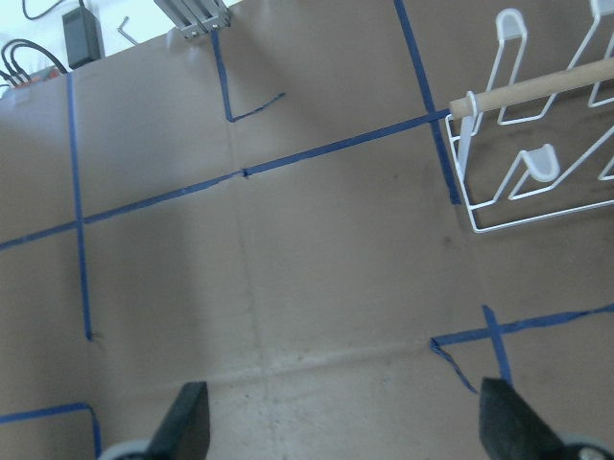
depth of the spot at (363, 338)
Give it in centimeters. 48.7 centimeters
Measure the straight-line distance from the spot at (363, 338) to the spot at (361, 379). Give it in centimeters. 4.3 centimeters
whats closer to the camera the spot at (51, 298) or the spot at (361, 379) the spot at (361, 379)
